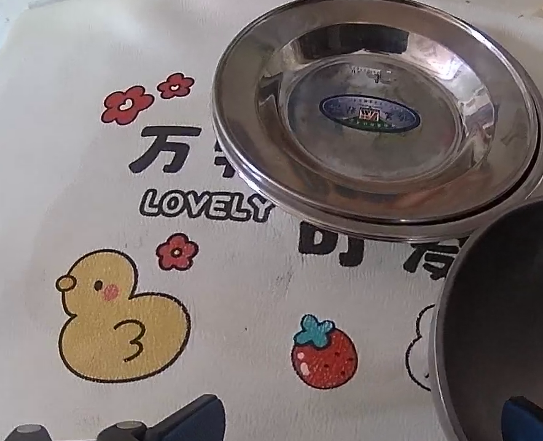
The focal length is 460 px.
### From the camera's point of view, is pixel <405, 109> more than 370 millimetres away?
No

### Quick one: depth of pixel <298, 230>, in mm? Roughly is fine. Say it as you would aloud.
Two hundred ten millimetres

### farther from camera: pixel <180, 314> or pixel <473, 281>?
Pixel <180, 314>

